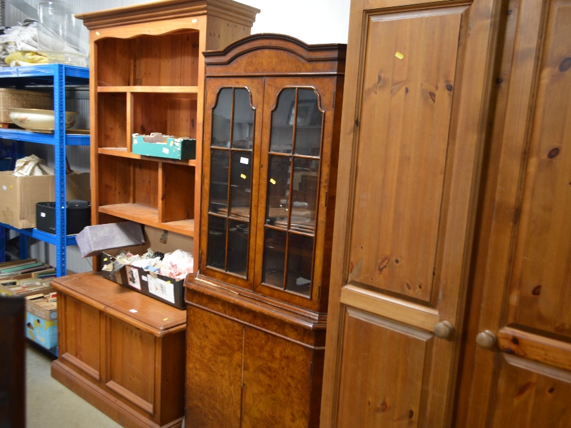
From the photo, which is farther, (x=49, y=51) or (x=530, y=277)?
(x=49, y=51)

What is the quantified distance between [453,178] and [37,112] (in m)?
2.77

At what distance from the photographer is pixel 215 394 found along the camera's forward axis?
2109 millimetres

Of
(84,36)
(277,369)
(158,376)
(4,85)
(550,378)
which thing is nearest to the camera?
(550,378)

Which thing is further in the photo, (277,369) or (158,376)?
(158,376)

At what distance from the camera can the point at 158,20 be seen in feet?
7.69

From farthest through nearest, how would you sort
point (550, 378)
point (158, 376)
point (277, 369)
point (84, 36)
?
point (84, 36), point (158, 376), point (277, 369), point (550, 378)

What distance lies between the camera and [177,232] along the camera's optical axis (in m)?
2.55

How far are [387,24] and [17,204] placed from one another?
2.81m

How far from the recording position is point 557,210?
1.12 metres

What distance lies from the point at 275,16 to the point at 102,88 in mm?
1074

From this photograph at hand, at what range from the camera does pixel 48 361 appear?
3079mm

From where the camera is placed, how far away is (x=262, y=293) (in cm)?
192

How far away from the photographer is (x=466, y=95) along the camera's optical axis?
3.96 ft

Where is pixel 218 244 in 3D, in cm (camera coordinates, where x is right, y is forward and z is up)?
(-29, 207, -13)

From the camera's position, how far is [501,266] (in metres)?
1.21

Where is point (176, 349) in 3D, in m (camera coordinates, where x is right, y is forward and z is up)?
(-0.53, 2.31, -0.66)

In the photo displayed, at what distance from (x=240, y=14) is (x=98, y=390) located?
2.10 meters

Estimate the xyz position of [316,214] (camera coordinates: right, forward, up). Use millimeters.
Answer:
(113, 1728, -2)

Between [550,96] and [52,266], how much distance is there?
141 inches

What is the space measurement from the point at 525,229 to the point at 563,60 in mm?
406

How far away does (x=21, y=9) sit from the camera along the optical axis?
13.1 ft
